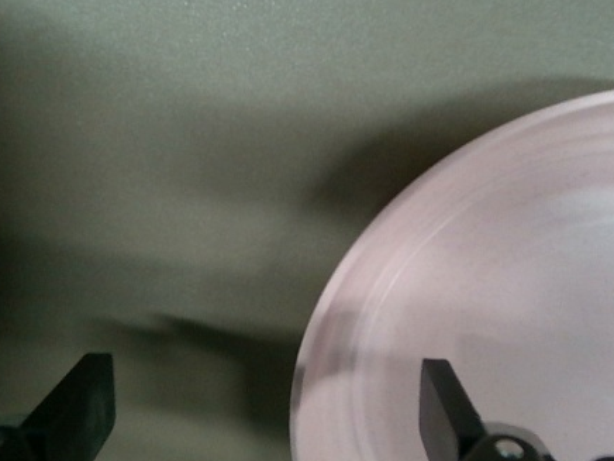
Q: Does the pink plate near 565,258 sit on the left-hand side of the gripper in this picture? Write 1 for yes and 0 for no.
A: 0
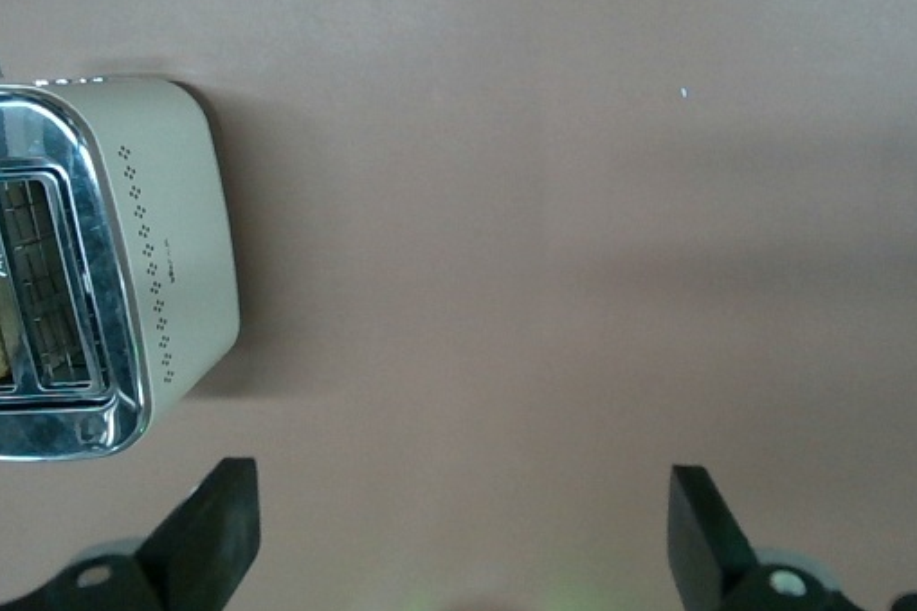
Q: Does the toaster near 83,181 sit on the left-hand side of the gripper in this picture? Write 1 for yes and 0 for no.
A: 1
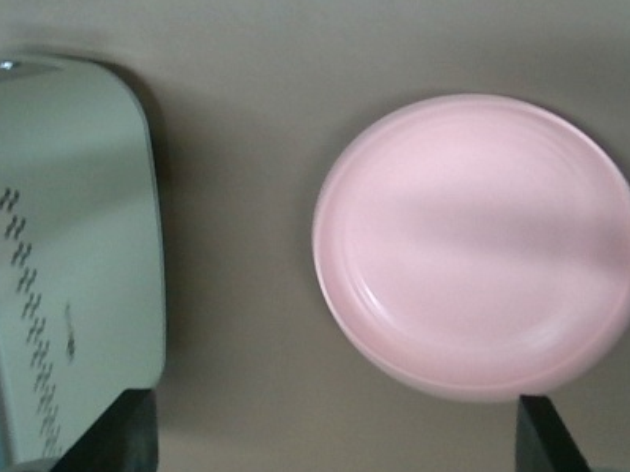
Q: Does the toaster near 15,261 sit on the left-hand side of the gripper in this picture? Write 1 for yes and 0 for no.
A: 1
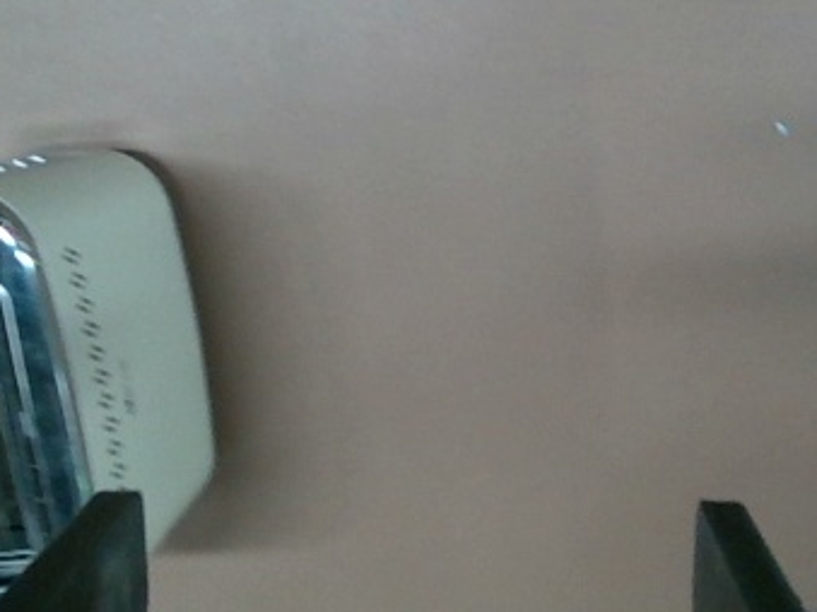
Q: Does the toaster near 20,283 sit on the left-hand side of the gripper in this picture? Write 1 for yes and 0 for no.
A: 1
